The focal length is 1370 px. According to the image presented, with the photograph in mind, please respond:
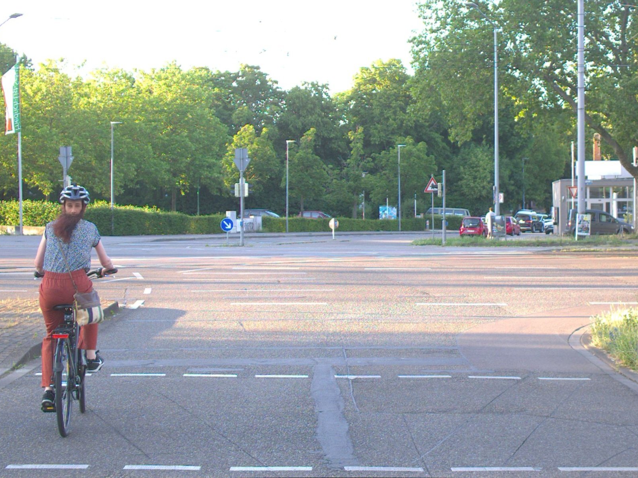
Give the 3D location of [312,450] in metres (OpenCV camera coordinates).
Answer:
(-0.05, 1.41, 9.16)

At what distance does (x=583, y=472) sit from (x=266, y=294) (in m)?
15.6

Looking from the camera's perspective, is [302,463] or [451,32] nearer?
[302,463]

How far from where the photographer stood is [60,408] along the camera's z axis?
9615 mm

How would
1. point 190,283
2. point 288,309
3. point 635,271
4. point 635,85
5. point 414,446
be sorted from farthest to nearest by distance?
point 635,85 > point 635,271 > point 190,283 > point 288,309 > point 414,446

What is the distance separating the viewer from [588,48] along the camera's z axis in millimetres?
70856

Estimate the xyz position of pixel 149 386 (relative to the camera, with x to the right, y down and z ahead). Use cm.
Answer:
(-152, 133, 1233)

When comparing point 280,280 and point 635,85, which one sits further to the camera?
point 635,85

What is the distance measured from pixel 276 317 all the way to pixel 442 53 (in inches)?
1769

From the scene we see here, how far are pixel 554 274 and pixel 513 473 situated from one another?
21.1 m

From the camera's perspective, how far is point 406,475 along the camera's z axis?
8.49 meters

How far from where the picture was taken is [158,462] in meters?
8.86

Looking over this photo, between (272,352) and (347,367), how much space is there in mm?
1560

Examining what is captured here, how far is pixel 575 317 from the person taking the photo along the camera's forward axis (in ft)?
66.4

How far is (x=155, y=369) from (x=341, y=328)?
5070 mm

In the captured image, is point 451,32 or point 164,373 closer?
point 164,373

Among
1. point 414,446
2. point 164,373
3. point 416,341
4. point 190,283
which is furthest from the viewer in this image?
point 190,283

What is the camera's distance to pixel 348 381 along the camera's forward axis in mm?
12927

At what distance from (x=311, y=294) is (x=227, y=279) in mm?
4277

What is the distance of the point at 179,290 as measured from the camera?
24.8 m

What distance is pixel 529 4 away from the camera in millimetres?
60966

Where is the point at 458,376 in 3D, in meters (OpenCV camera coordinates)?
(1.35, 1.32, 13.17)

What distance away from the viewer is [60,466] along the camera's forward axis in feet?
28.3
